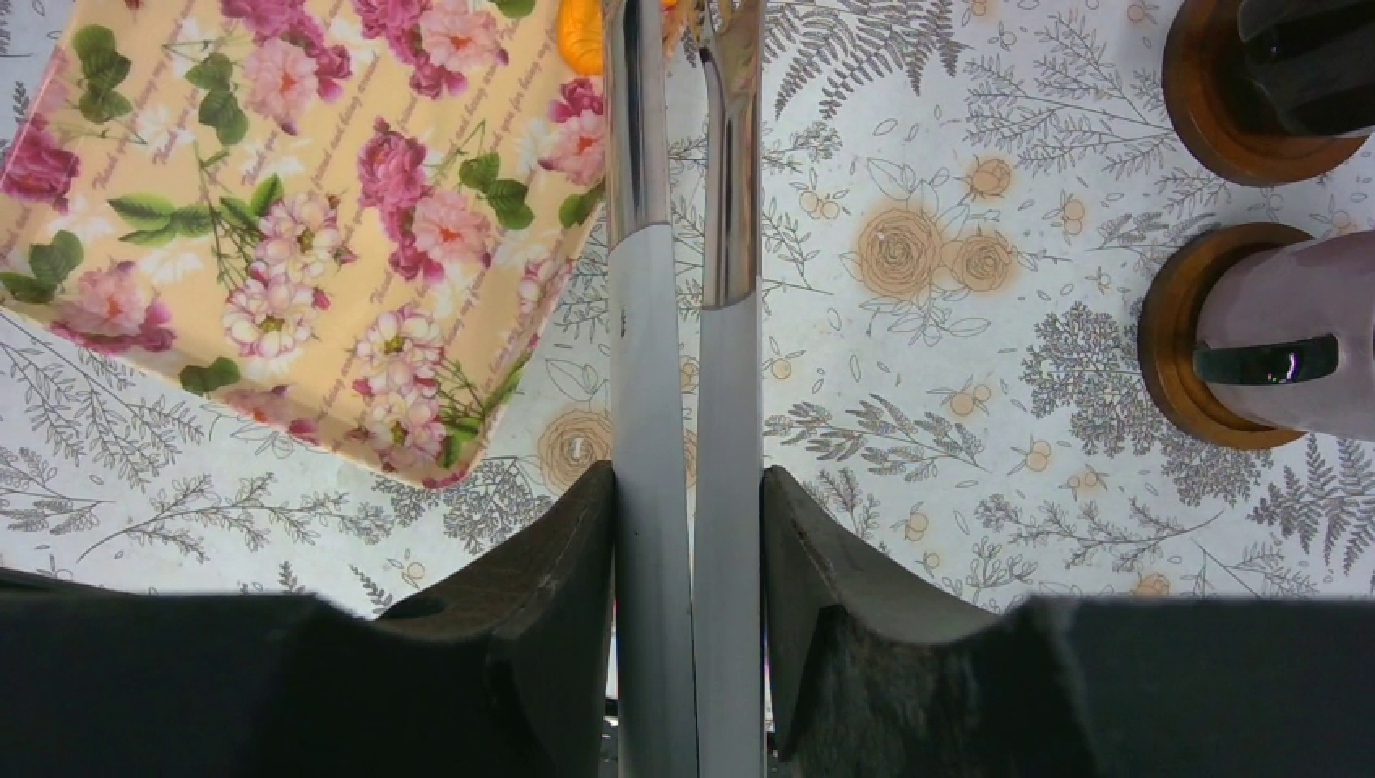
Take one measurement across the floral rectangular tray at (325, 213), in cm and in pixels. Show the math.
True span ≈ 21.6 cm
Edges: (52, 53), (570, 276)
Apparent span = √((570 - 52)² + (276 - 53)²) = 564 px
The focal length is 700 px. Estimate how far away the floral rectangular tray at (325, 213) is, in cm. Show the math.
Depth = focal length × true span / apparent span = 700 × 21.6 / 564 = 26.8 cm
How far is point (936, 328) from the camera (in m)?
0.328
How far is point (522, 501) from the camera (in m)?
0.314
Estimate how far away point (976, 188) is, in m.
0.326
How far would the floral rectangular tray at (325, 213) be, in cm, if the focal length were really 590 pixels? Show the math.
Depth = focal length × true span / apparent span = 590 × 21.6 / 564 = 22.6 cm
